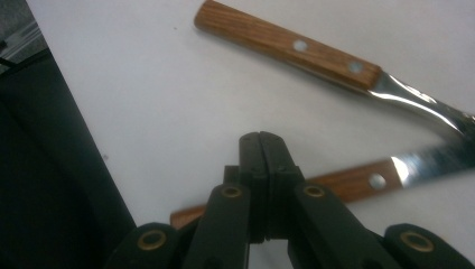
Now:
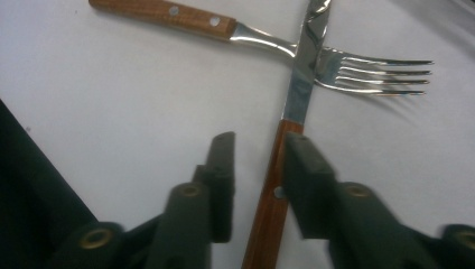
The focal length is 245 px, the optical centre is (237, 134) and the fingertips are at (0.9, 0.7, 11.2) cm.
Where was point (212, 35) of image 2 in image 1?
[344, 83]
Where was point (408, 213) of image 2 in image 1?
out of view
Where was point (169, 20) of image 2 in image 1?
[293, 57]
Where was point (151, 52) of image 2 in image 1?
[259, 89]
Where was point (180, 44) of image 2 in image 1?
[297, 85]
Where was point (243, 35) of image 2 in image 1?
[391, 91]
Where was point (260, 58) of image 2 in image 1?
[401, 120]
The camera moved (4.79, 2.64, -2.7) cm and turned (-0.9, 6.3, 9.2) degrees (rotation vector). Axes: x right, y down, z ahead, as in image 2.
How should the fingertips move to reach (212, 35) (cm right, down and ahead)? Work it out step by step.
Match in image 1: (344, 83)
Lens distortion: small
Corrected for the turn = (344, 83) rotated by (0.9, -6.3, -9.2) degrees = (304, 67)
Shift in x = 304 - 212 = 92 px
Pixels from centre = 304 - 237 = 67 px
Depth = (focal length * move right - pixels from centre * move ahead) / shift = (245 * 4.79 - 67 * (-2.7)) / 92 = (1173.55 - (-180.9)) / 92 = 1354.45 / 92 = 14.7 cm
Right of the camera = (x - centre x) * depth / focal length = (212 - 237) * 14.7 / 245 = -1.5 cm
Down from the camera = (y - centre y) * depth / focal length = (35 - 134) * 14.7 / 245 = -5.9 cm
Offset = (right, down, depth) - fingertips = (-1.5, -5.9, 14.7) - (0.9, 0.7, 11.2) = (-2.4, -6.6, 3.5) cm
If I closed now, would that point be between the fingertips? no
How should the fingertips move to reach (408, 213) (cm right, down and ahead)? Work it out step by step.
Match in image 1: out of view, so can't triangulate
Estimated depth: about 12.4 cm
Right of the camera: about 8.8 cm
Down from the camera: about 4.1 cm
Offset = (right, down, depth) - fingertips = (8.8, 4.1, 12.4) - (0.9, 0.7, 11.2) = (7.9, 3.4, 1.2) cm
If I closed now, would that point be between the fingertips? no
